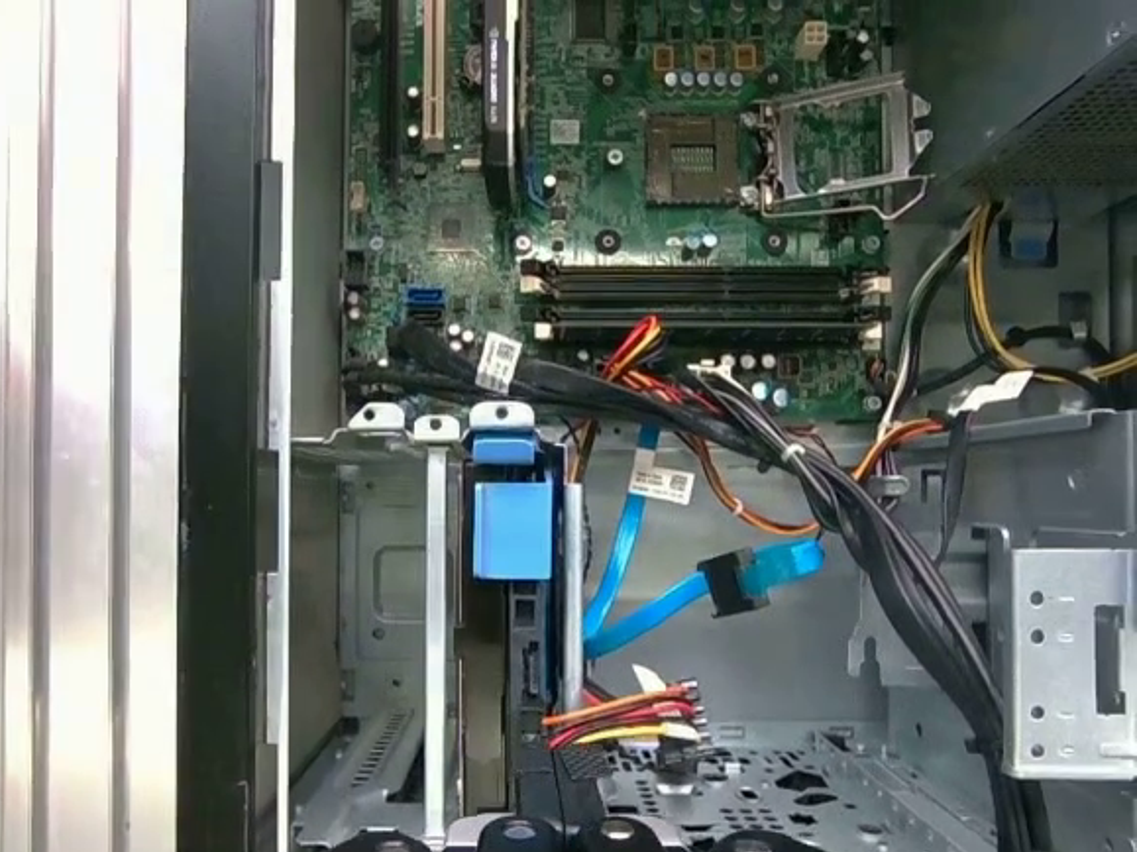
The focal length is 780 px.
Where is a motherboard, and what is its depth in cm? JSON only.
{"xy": [558, 158], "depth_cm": 35.5}
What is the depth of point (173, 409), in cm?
37.8
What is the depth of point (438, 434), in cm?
21.0
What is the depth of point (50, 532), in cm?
37.8
